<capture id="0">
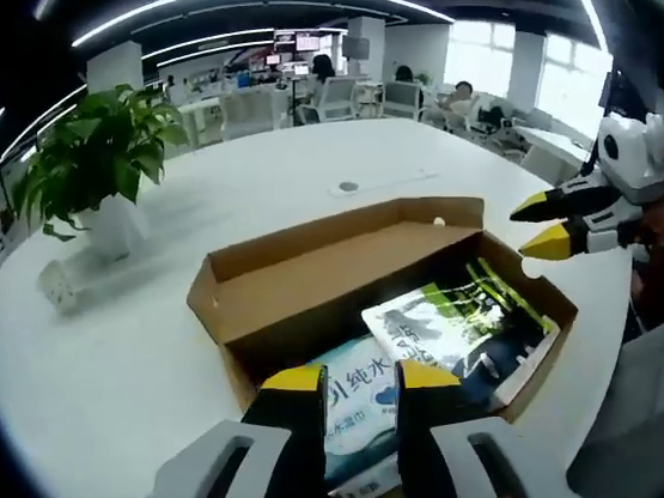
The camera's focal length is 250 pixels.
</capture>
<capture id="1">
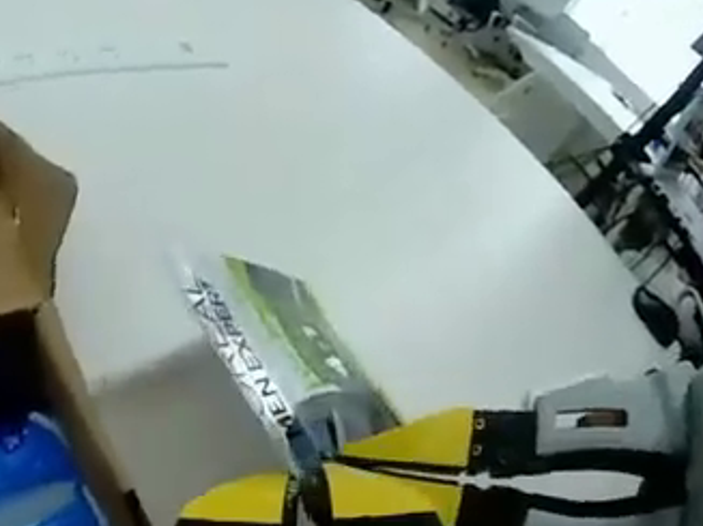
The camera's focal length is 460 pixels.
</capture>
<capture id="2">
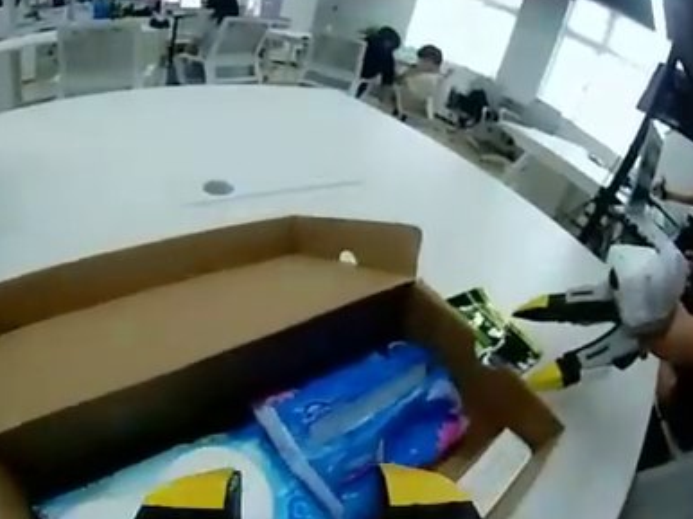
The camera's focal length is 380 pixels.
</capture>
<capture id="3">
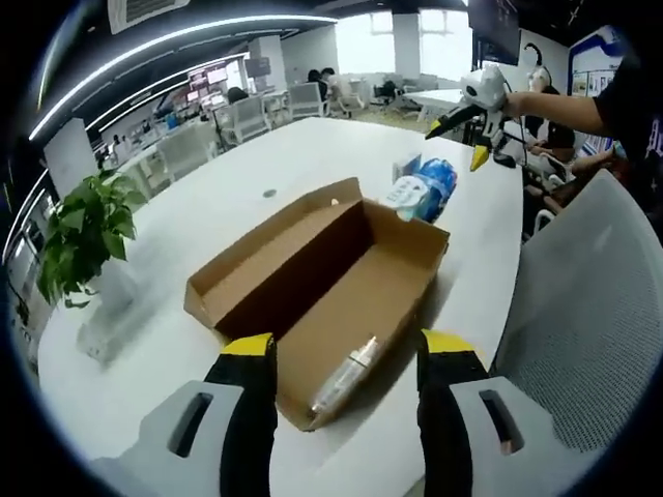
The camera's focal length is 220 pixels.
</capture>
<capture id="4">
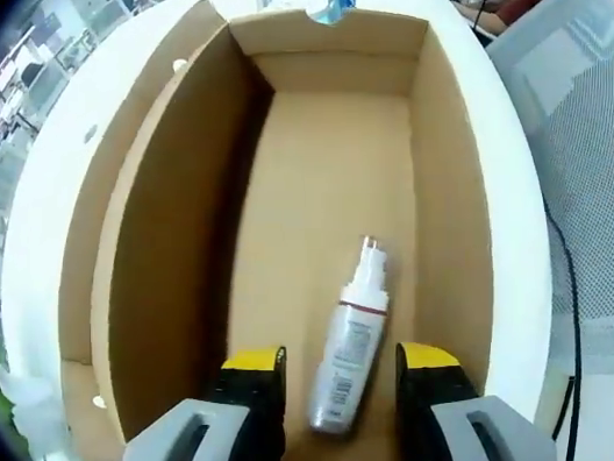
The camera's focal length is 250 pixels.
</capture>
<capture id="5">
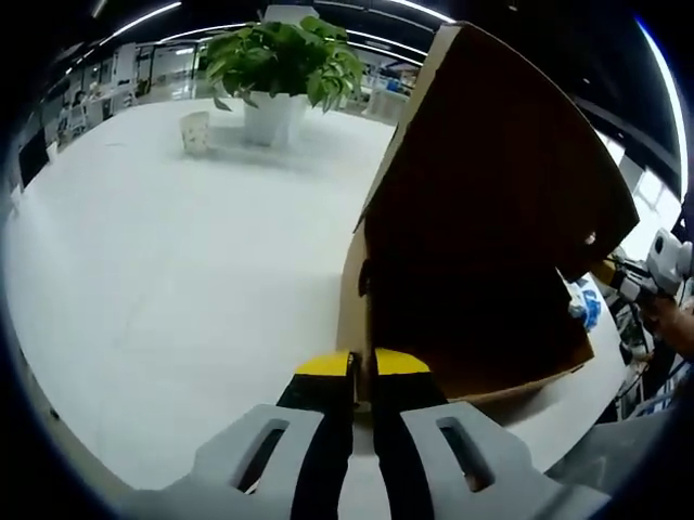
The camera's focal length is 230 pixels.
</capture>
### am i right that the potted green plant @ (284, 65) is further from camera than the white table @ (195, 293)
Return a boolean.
True

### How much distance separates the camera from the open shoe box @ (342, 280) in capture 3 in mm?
I'd estimate 346 millimeters.

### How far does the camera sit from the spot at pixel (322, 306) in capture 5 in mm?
It's 221 millimeters away.

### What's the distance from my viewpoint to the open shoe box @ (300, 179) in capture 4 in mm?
The camera is 182 millimeters from the open shoe box @ (300, 179) in capture 4.

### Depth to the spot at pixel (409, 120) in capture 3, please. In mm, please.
That's 3399 millimeters.

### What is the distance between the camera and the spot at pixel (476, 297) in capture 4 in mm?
Maybe 74 millimeters.

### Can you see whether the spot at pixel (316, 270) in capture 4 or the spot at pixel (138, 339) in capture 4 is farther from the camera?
The farther one is the spot at pixel (316, 270) in capture 4.

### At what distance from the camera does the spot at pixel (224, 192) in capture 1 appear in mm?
305 millimeters, roughly.

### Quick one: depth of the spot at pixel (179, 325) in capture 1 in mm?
228 millimeters or so.

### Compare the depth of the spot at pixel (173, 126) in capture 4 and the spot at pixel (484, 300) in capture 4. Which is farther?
The spot at pixel (173, 126) in capture 4 is the farther one.

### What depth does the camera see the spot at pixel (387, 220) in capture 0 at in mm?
Its depth is about 387 millimeters.

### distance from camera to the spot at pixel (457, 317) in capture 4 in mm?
Roughly 87 millimeters.

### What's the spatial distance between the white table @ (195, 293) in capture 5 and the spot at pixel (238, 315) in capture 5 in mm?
It's about 53 millimeters.

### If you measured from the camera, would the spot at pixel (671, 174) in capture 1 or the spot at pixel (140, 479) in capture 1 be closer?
The spot at pixel (140, 479) in capture 1 is in front.

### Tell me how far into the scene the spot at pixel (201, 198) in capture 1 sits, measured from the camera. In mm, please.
Around 292 millimeters.

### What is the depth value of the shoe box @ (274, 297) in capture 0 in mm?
It's about 220 millimeters away.

